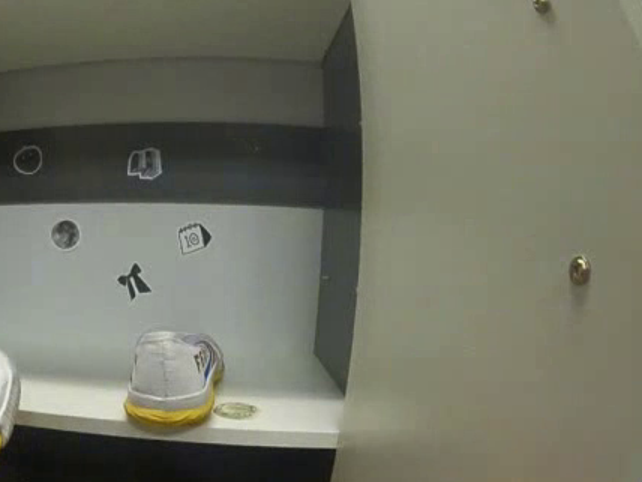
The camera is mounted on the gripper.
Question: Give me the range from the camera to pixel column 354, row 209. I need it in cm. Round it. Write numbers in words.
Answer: forty-five centimetres

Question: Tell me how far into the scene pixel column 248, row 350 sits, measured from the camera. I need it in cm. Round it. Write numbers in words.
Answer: fifty-nine centimetres

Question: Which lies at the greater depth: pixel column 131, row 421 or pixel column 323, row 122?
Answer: pixel column 323, row 122

